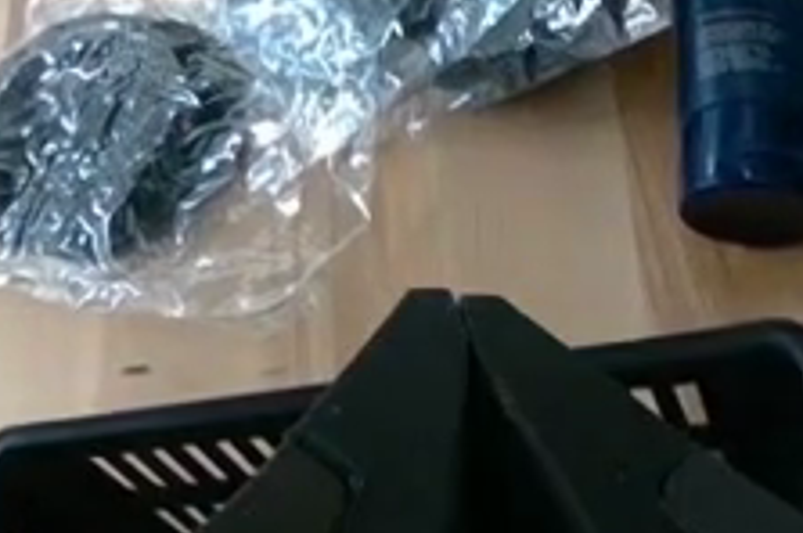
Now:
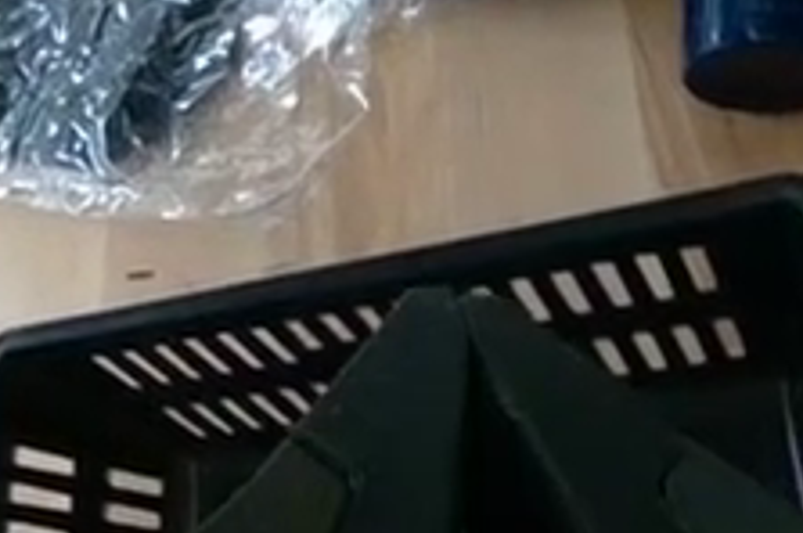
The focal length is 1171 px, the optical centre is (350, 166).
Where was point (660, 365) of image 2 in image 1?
hidden
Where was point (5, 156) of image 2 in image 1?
[8, 244]
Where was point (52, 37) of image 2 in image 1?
[61, 129]
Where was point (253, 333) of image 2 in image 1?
[251, 441]
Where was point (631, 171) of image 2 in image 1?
[625, 296]
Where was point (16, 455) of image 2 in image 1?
out of view
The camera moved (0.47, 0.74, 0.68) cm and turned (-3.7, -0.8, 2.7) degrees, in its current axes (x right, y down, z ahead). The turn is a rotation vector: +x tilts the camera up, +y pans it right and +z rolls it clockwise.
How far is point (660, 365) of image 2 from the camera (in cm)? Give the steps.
Same point in image 1: hidden, so can't triangulate
Depth ≈ 20.8 cm
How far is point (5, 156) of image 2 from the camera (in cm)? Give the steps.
Same point in image 1: (8, 244)
Lens distortion: small
With the camera's turn undone = (8, 244) rotated by (3.7, 0.8, -2.7) degrees = (29, 184)
Shift in y = 184 − 156 = 28 px
Pixels from centre = 184 − 166 = 18 px
Depth = (focal length × move down − pixels from centre × move ahead) / shift = (1171 × 0.74 − 18 × 0.68) / 28 = (866.54 − 12.24) / 28 = 854.3 / 28 = 30.5 cm
